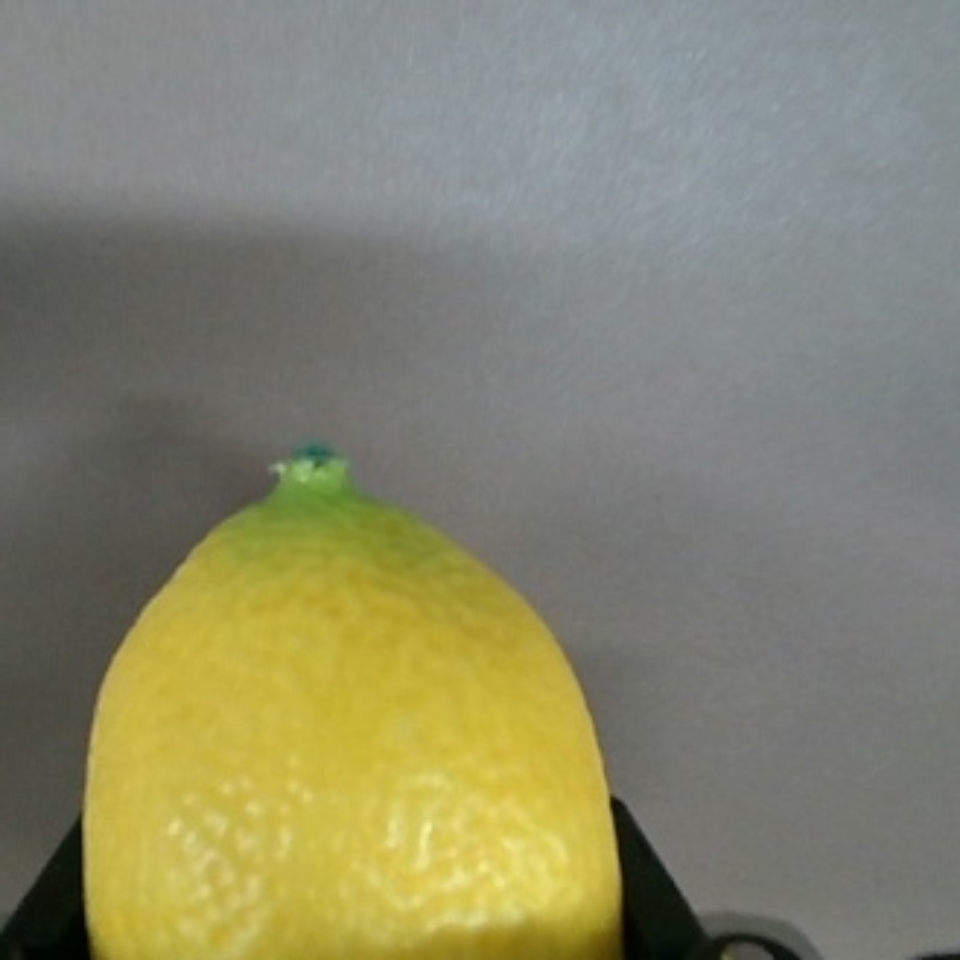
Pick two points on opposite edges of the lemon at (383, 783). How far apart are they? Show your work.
Actual span ≈ 5.5 cm
Endpoints: (88, 783), (605, 783)
Span in the image = 605 − 88 = 517 px
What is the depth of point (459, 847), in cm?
10.5
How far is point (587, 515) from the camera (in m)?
0.20
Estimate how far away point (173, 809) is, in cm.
10.8
